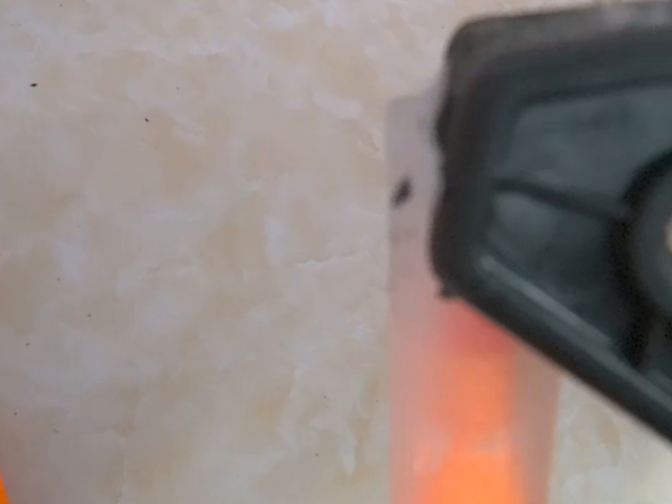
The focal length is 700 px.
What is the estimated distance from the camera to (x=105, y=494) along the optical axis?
0.265 metres

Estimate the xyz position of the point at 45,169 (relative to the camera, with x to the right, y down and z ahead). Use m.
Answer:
(-0.118, -0.031, 0.321)

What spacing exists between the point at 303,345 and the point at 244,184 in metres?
0.079

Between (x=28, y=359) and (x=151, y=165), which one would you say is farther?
(x=151, y=165)

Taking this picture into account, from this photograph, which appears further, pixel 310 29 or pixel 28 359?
pixel 310 29

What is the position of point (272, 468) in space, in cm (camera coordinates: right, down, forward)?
(-2.3, 8.1, 28.3)

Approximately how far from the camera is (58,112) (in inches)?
13.20

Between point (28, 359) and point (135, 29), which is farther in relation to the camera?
point (135, 29)

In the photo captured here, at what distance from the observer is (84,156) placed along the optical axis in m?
0.328

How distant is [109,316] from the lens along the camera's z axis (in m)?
0.297

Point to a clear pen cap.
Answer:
(465,427)

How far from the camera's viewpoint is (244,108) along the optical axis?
0.364 meters

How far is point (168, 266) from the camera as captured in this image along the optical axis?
31.3 cm

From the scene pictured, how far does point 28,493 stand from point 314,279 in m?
0.135

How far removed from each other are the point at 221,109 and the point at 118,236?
0.270 ft

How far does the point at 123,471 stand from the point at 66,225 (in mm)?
99

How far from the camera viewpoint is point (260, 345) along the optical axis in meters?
0.306

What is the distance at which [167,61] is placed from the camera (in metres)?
0.365
